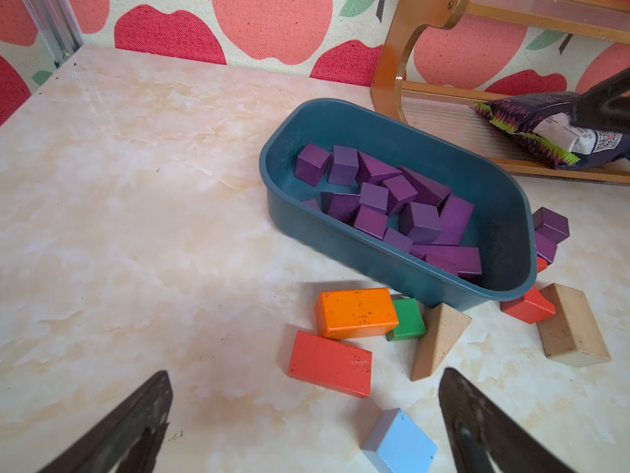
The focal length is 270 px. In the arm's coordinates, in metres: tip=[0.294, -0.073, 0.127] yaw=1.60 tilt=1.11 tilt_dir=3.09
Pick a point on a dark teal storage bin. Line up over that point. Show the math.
Dark teal storage bin: pixel (326, 122)
Going straight down, the gripper lands at: (278, 410)
Error right in the picture: about 0.040 m
Error up in the picture: about 0.261 m
Picture right, in the arm's axes = (cos(yaw), sin(yaw)) = (cos(1.60), sin(1.60)) = (-0.029, 1.000)
Picture up, in the arm's axes = (-sin(yaw), cos(yaw)) = (-1.000, -0.029)
Move = error right * picture right + error up * picture up = 0.040 * (-0.029, 1.000) + 0.261 * (-1.000, -0.029) = (-0.262, 0.032) m
New position = tip + move = (0.294, -0.073) + (-0.262, 0.032) = (0.032, -0.041) m
Length of the move = sqrt((-0.262)^2 + 0.032^2) = 0.264 m
Already lined up (within 0.02 m)? 0.264 >= 0.02, so no
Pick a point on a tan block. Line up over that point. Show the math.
Tan block: pixel (570, 332)
Going straight down, the gripper lands at: (278, 410)
Error right in the picture: about 0.243 m
Error up in the picture: about 0.051 m
Picture right, in the arm's axes = (cos(yaw), sin(yaw)) = (cos(1.60), sin(1.60)) = (-0.029, 1.000)
Picture up, in the arm's axes = (-sin(yaw), cos(yaw)) = (-1.000, -0.029)
Move = error right * picture right + error up * picture up = 0.243 * (-0.029, 1.000) + 0.051 * (-1.000, -0.029) = (-0.058, 0.242) m
New position = tip + move = (0.294, -0.073) + (-0.058, 0.242) = (0.236, 0.169) m
Length of the move = sqrt((-0.058)^2 + 0.242^2) = 0.249 m
Already lined up (within 0.02 m)? 0.249 >= 0.02, so no
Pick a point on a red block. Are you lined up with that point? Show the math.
Red block: pixel (334, 365)
Going straight down, the gripper lands at: (278, 410)
Error right in the picture: about 0.039 m
Error up in the picture: about 0.026 m
Picture right, in the arm's axes = (cos(yaw), sin(yaw)) = (cos(1.60), sin(1.60)) = (-0.029, 1.000)
Picture up, in the arm's axes = (-sin(yaw), cos(yaw)) = (-1.000, -0.029)
Move = error right * picture right + error up * picture up = 0.039 * (-0.029, 1.000) + 0.026 * (-1.000, -0.029) = (-0.027, 0.038) m
New position = tip + move = (0.294, -0.073) + (-0.027, 0.038) = (0.267, -0.035) m
Length of the move = sqrt((-0.027)^2 + 0.038^2) = 0.047 m
Lined up (within 0.02 m)? 0.047 >= 0.02, so no
